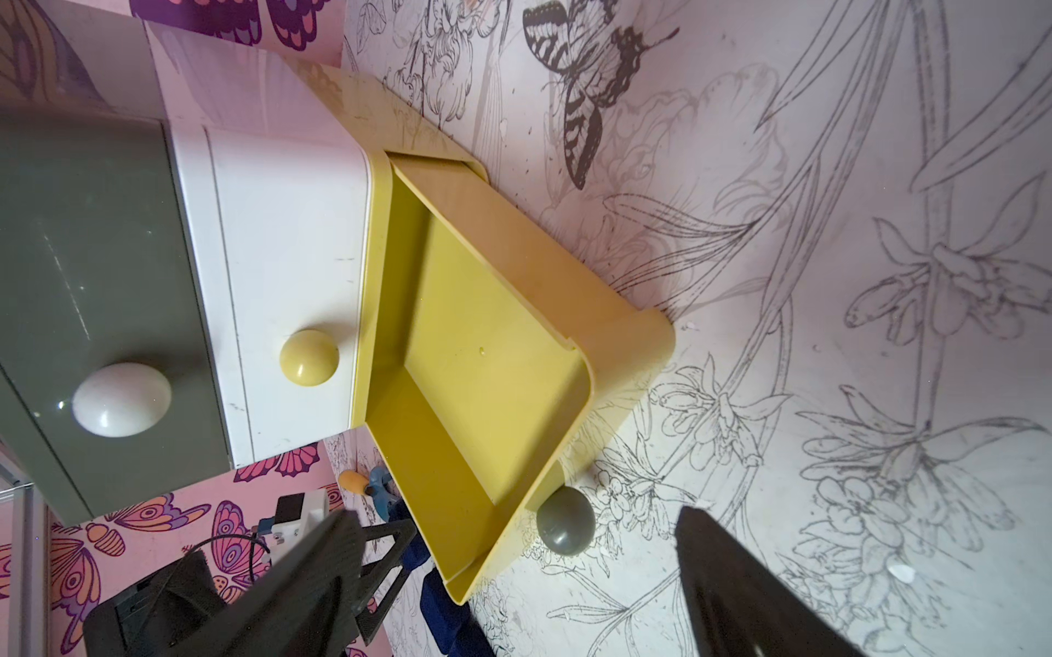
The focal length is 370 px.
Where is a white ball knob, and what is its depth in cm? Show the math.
Pixel: (122, 400)
Opposite edges: (121, 363), (121, 436)
Size in pixels = 436 - 363 = 73 px
Real size ≈ 2.8 cm
Depth = focal length * real size / size in pixels = 370 * 2.8 / 73 = 14.2 cm
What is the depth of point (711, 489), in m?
0.155
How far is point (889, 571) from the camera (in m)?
0.116
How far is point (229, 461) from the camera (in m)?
0.205
